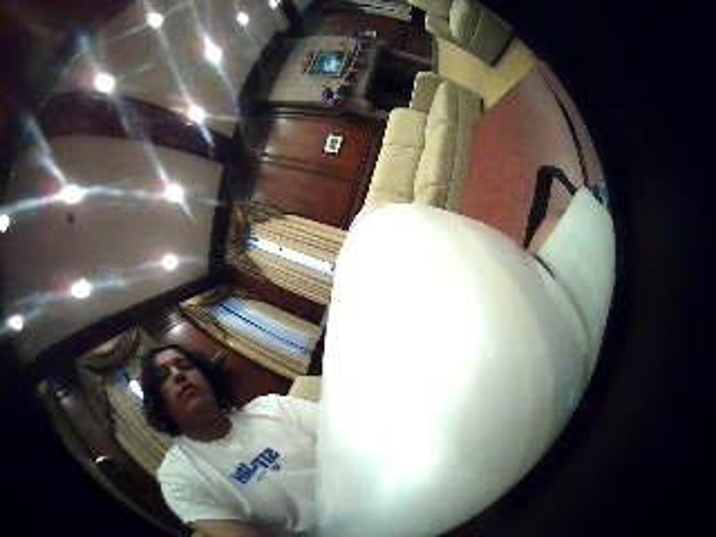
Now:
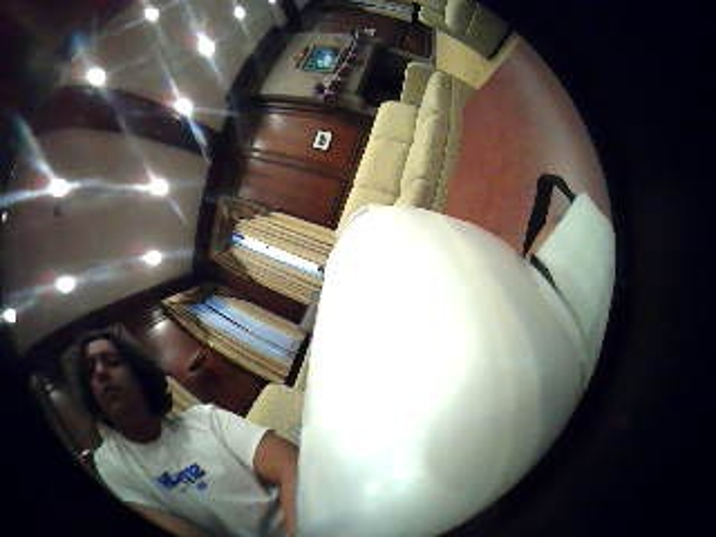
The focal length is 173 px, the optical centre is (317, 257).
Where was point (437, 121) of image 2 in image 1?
[447, 128]
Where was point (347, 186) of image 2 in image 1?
[359, 188]
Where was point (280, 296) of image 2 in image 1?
[296, 296]
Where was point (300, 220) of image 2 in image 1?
[315, 222]
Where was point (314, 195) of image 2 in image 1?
[327, 198]
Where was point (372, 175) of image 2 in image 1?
[387, 180]
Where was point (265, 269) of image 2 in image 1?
[281, 271]
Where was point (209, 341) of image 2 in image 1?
[228, 341]
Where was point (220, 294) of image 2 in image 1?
[237, 296]
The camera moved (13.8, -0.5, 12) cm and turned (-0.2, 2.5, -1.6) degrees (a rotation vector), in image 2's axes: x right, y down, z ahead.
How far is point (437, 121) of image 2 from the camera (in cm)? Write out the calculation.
In image 1: (447, 128)
Lens distortion: too large to triangulate
Estimated depth ≈ 79.0 cm
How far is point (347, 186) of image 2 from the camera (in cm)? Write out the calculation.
In image 1: (359, 188)
Lens distortion: small
With the camera's turn undone = (359, 188) rotated by (0.2, -2.5, 1.6) degrees = (353, 189)
Shift in x = 353 - 347 = 6 px, too small to triangulate
Estimated depth ≈ 291.9 cm
